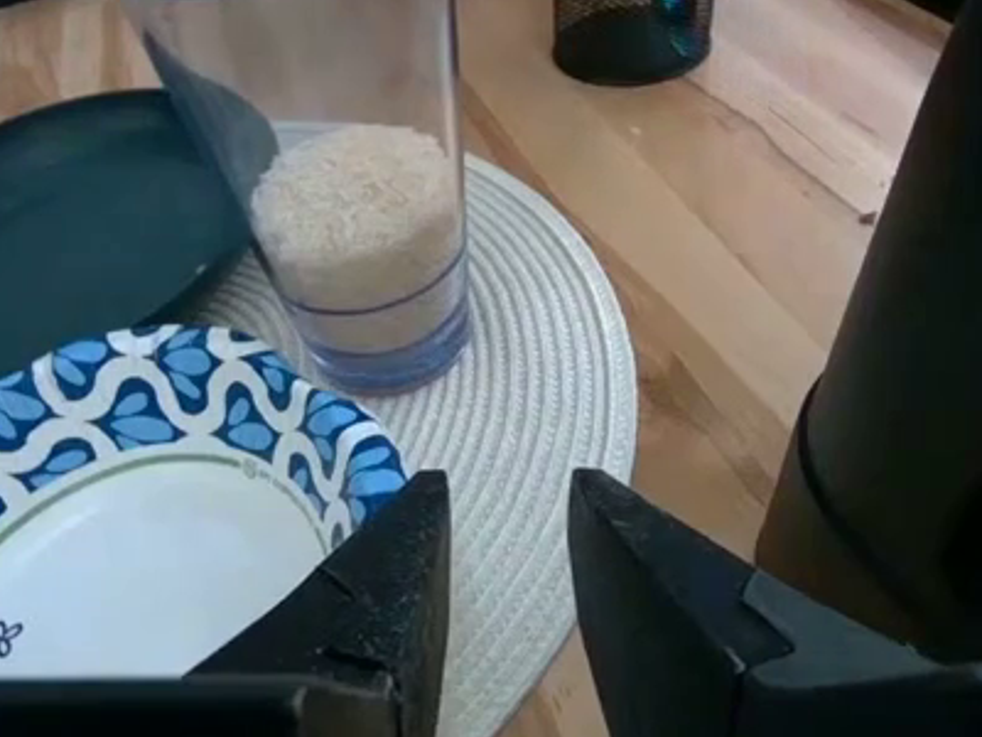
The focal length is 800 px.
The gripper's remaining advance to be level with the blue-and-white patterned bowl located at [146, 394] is 14.2cm.
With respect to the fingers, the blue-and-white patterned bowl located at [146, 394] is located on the left.
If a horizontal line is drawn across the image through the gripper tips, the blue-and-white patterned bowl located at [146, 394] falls above it.
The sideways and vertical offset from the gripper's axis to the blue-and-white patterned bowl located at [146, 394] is 11.1cm to the left and 3.8cm down.
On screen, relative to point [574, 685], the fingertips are higher.
